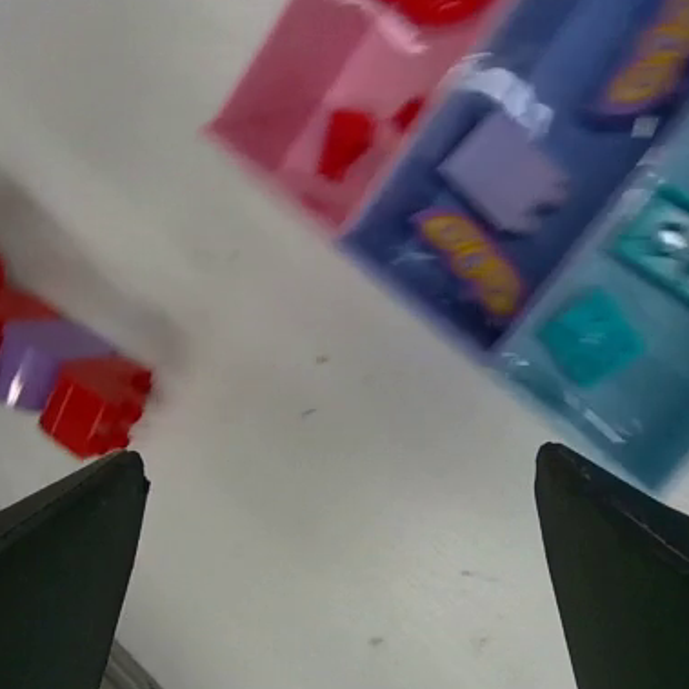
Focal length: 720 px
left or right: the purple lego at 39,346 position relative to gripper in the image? left
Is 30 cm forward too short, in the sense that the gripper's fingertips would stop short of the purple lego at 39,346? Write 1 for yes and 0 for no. 0
